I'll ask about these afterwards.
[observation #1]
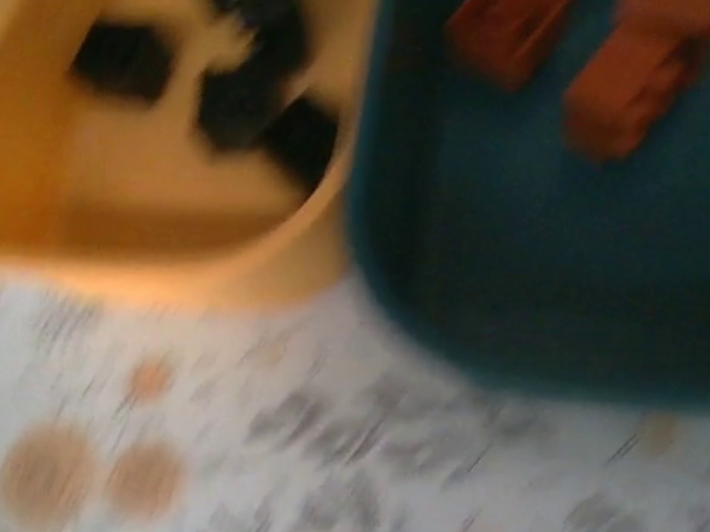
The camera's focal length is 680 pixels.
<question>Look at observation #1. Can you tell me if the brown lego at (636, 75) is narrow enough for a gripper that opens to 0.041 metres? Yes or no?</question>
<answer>Yes.</answer>
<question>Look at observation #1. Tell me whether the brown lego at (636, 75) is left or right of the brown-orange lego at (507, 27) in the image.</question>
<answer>Right.</answer>
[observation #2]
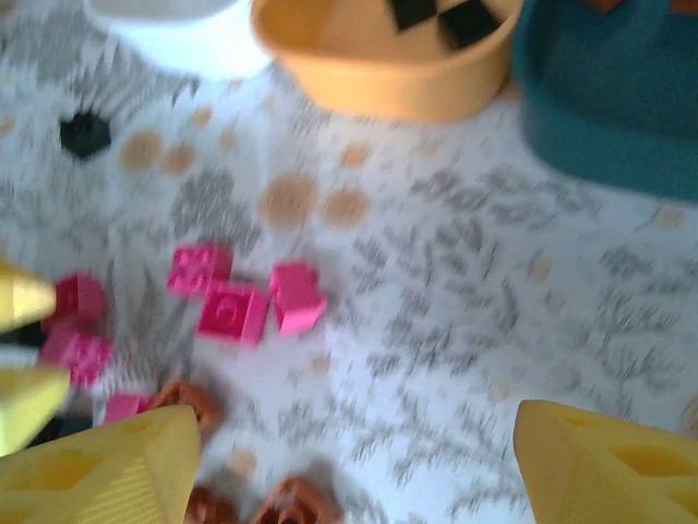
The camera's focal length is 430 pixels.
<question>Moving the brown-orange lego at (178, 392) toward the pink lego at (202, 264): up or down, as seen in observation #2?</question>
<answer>Up.</answer>
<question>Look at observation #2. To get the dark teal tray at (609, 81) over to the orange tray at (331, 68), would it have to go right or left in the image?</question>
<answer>Left.</answer>
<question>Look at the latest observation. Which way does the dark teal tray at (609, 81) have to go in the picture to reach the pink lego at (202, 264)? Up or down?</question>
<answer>Down.</answer>
